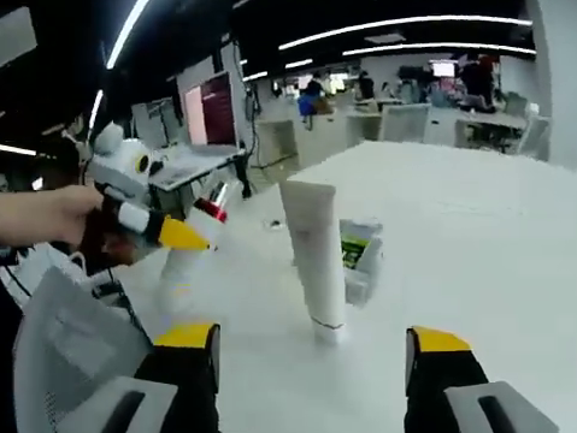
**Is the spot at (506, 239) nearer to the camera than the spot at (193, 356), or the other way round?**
That would be the spot at (193, 356).

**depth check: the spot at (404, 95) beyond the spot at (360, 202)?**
Yes

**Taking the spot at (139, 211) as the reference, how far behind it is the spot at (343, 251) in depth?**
Close to 199mm.

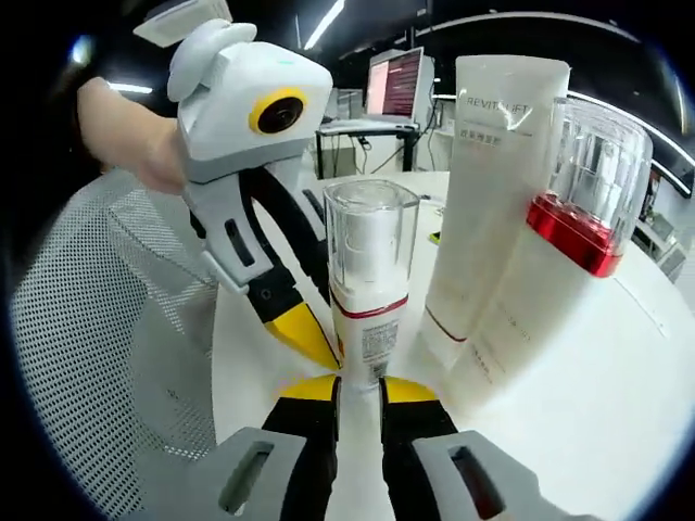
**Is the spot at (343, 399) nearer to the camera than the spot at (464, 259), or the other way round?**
That would be the spot at (464, 259).

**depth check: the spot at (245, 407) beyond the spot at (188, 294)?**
No

